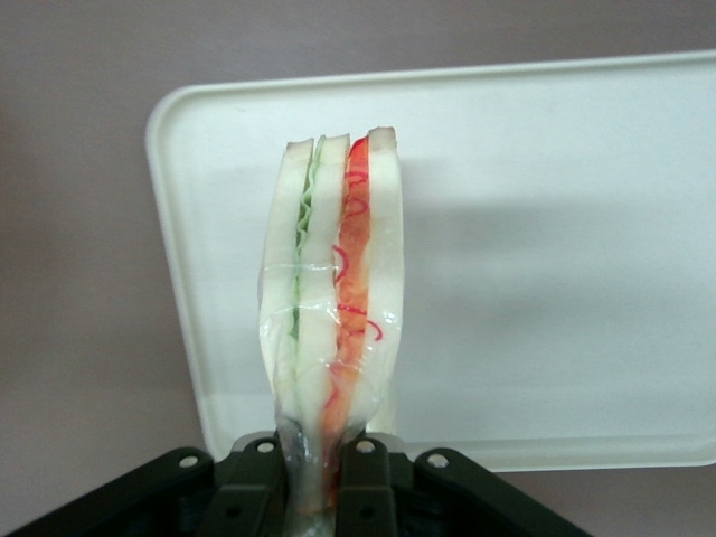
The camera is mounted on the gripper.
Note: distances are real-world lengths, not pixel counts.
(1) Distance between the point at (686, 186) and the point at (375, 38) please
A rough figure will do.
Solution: I'd say 20 centimeters.
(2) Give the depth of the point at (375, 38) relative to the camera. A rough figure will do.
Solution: 24 centimeters or so.
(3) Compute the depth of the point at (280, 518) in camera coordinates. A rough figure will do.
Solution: About 10 centimeters from the camera.
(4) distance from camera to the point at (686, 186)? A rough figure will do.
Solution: Approximately 25 centimeters.
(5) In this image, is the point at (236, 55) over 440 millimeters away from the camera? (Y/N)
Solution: N
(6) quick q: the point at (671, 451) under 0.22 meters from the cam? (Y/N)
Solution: N
